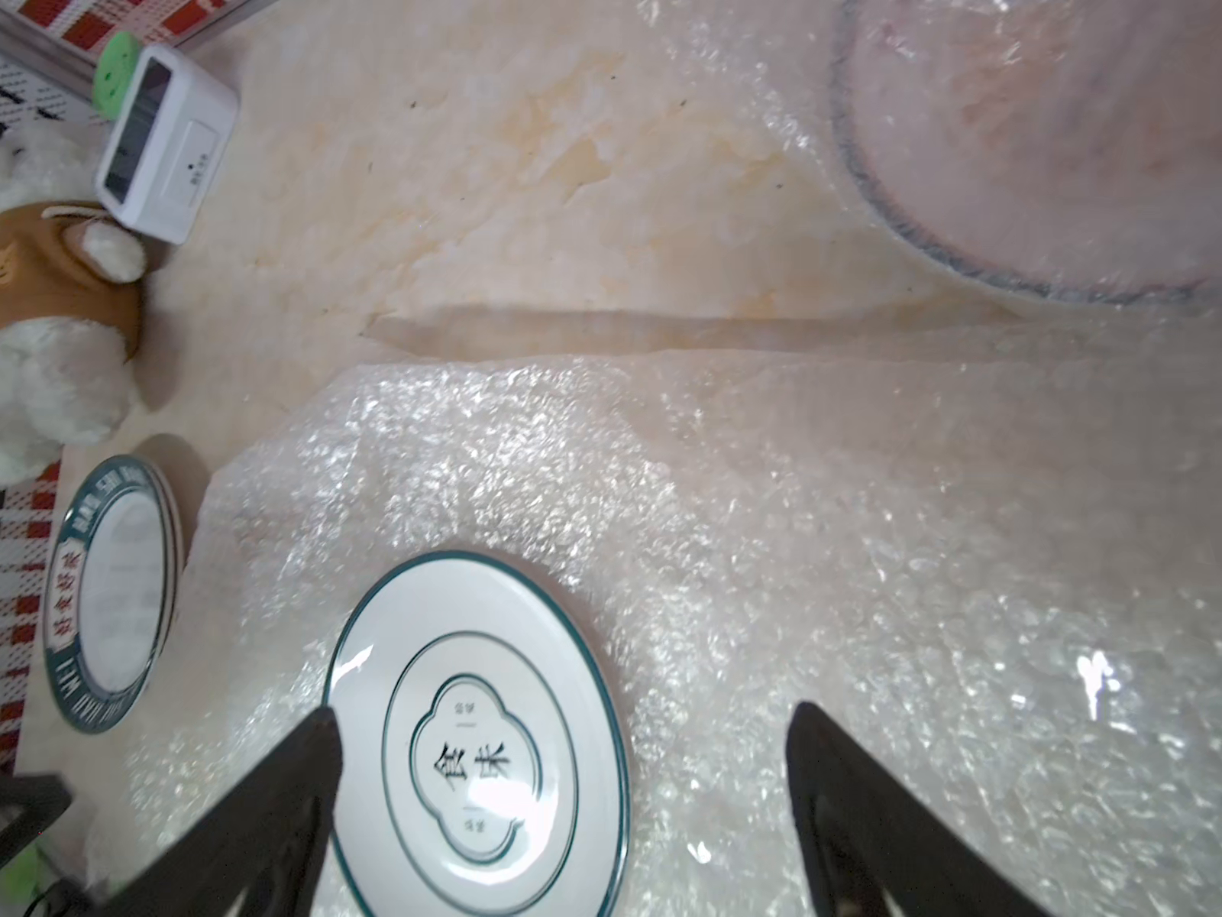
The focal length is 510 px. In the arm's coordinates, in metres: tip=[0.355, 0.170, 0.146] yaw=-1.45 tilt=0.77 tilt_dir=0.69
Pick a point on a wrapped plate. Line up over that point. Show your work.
Wrapped plate: pixel (1048, 158)
Going straight down, the gripper lands at: (702, 638)
Error right in the picture ≈ 0.124 m
Error up in the picture ≈ 0.159 m
Picture right, in the arm's axes = (cos(yaw), sin(yaw)) = (cos(-1.45), sin(-1.45)) = (0.121, -0.993)
Picture up, in the arm's axes = (-sin(yaw), cos(yaw)) = (0.993, 0.121)
Move = error right * picture right + error up * picture up = 0.124 * (0.121, -0.993) + 0.159 * (0.993, 0.121) = (0.173, -0.104) m
Goal = tip + move = (0.355, 0.170) + (0.173, -0.104) = (0.528, 0.066) m
Length of the move = sqrt(0.173^2 + (-0.104)^2) = 0.202 m
Lined up before moving (within 0.02 m)? 0.202 >= 0.02, so no
